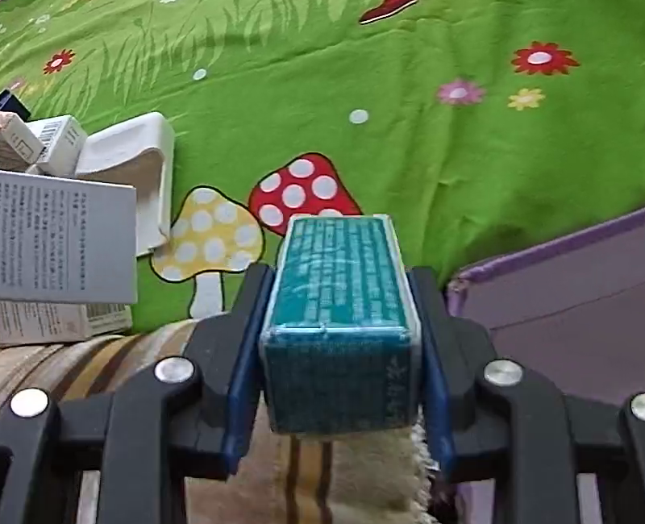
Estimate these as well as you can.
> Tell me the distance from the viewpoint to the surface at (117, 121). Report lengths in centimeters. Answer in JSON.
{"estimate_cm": 31.2}
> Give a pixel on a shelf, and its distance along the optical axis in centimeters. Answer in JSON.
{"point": null, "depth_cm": null}
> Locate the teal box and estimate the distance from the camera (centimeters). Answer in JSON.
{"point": [339, 324], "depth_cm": 9.4}
